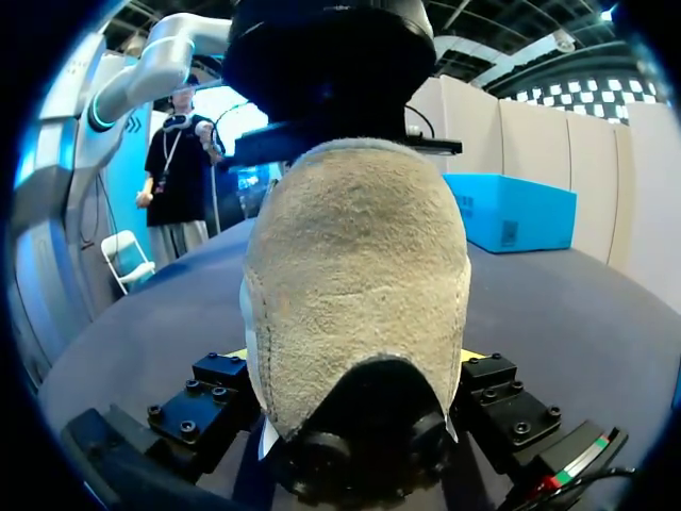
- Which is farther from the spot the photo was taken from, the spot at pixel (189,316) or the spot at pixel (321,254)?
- the spot at pixel (189,316)
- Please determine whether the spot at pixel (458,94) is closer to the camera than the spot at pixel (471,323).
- no
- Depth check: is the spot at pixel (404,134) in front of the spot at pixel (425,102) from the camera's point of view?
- yes
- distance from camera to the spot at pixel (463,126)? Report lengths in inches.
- 59.4 inches
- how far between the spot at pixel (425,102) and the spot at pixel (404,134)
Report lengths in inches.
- 76.5 inches
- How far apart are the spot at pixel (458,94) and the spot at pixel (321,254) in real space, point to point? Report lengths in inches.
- 85.4 inches
